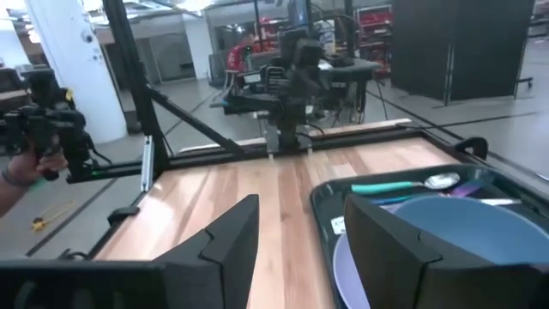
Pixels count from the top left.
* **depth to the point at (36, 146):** 52.3 centimeters
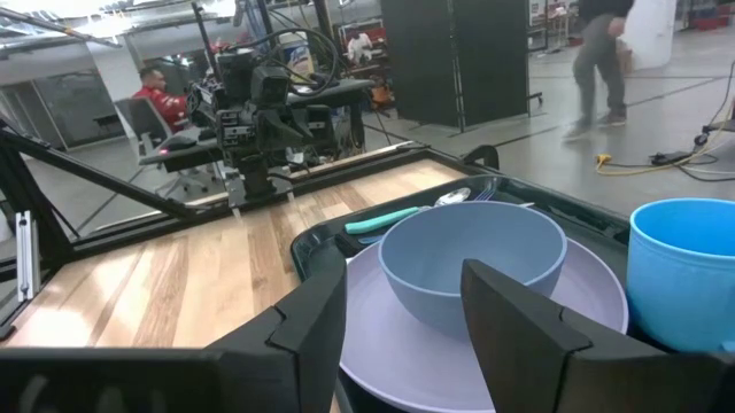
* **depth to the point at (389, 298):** 36.6 centimeters
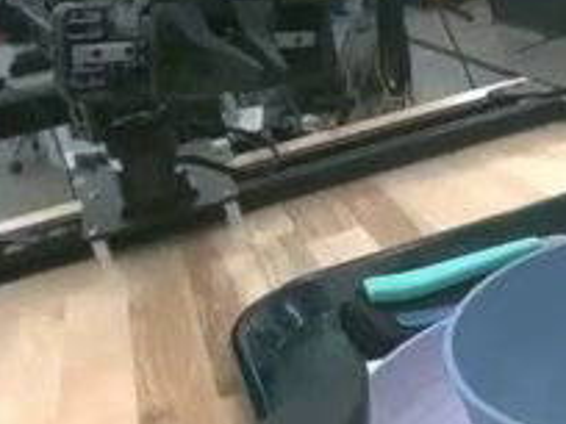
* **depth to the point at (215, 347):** 53.5 centimeters
